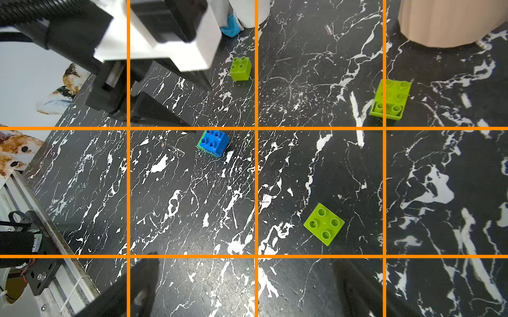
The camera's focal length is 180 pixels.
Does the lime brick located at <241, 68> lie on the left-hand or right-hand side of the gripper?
Left
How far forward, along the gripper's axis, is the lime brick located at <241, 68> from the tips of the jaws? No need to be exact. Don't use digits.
Twenty-nine centimetres
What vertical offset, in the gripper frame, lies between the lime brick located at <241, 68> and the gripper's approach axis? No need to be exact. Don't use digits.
Eight centimetres up
